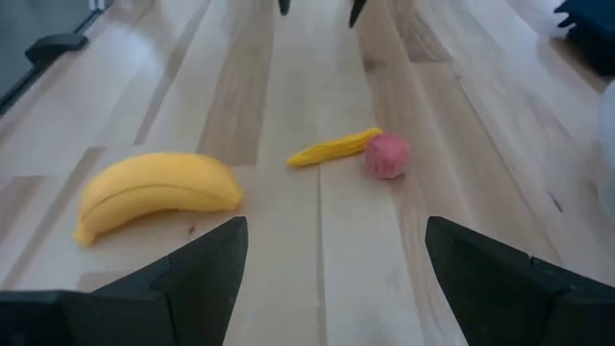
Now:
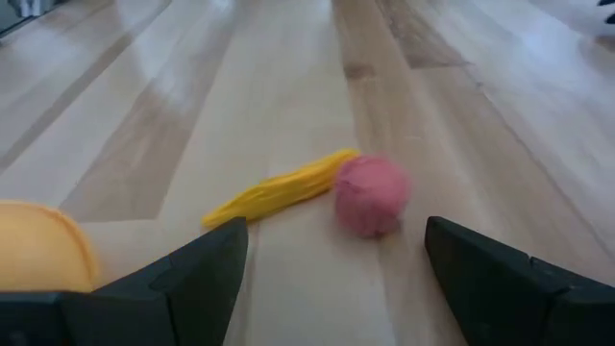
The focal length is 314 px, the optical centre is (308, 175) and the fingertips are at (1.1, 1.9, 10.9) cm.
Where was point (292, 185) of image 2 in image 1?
[340, 146]
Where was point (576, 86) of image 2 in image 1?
[525, 78]
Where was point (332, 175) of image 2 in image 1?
[365, 142]
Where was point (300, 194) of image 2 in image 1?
[344, 152]
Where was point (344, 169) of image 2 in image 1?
[373, 137]
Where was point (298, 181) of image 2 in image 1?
[343, 144]
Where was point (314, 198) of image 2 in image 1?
[352, 155]
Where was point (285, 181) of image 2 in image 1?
[336, 143]
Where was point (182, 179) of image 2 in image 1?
[266, 139]
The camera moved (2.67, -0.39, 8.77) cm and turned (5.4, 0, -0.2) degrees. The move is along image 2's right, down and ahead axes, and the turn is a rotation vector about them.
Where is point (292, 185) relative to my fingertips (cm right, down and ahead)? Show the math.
In image 1: (340, 146)
Lens distortion: small
Without the rotation = (340, 146) rotated by (-5.4, 0, 0.2) degrees = (340, 176)
Disparity in x = 340 − 292 = 48 px
Pixels from centre = 340 − 308 = 32 px
Depth = (focal length × move right − pixels from centre × move ahead) ÷ disparity = (314 × 2.67 − 32 × 8.77) ÷ 48 = (838.38 − 280.64) ÷ 48 = 557.74 ÷ 48 = 11.6 cm
Right of the camera = (x − centre x) × depth ÷ focal length = (292 − 308) × 11.6 ÷ 314 = -0.6 cm
Down from the camera = (y − centre y) × depth ÷ focal length = (185 − 175) × 11.6 ÷ 314 = 0.4 cm
Offset = (right, down, depth) − fingertips = (-0.6, 0.4, 11.6) − (1.1, 1.9, 10.9) = (-1.7, -1.5, 0.7) cm
Between the fingers? maybe
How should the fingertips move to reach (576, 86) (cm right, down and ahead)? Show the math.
In image 1: (525, 78)
Lens distortion: small
Without the rotation = (525, 78) rotated by (-5.4, 0, 0.2) degrees = (520, 110)
Disparity in x = 520 − 576 = -56 px
Pixels from centre = 520 − 308 = 212 px
Depth = (focal length × move right − pixels from centre × move ahead) ÷ disparity = (314 × 2.67 − 212 × 8.77) ÷ (-56) = (838.38 − 1859.24) ÷ (-56) = -1020.86 ÷ (-56) = 18.2 cm
Right of the camera ≈ 15.7 cm
Down from the camera ≈ -5.2 cm
Offset = (right, down, depth) − fingertips = (15.7, -5.2, 18.2) − (1.1, 1.9, 10.9) = (14.6, -7.1, 7.3) cm
Between the fingers? no
